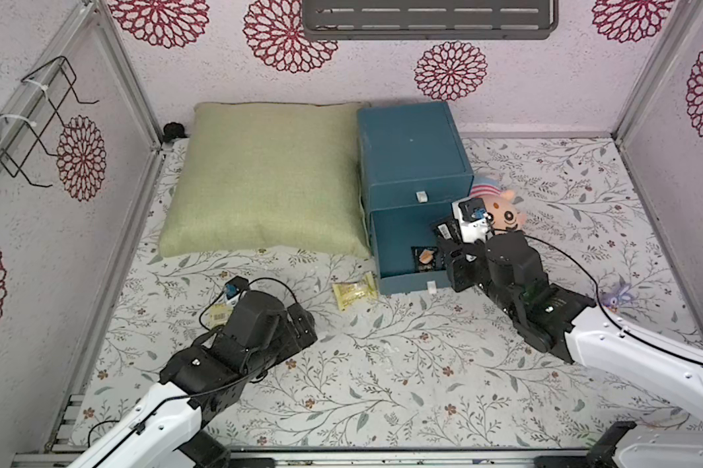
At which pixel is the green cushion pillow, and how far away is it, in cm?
(303, 191), 97.6 cm
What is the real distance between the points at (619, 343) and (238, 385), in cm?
44.5
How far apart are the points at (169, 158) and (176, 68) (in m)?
0.23
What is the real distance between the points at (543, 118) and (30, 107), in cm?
110.0
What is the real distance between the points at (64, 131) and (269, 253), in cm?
45.0
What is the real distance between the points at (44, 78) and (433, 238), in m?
0.70
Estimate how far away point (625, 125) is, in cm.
124.3
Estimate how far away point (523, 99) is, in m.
1.22
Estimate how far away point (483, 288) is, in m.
0.72
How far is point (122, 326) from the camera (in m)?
0.92
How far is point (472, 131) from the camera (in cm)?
127.8
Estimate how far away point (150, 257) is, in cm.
102.4
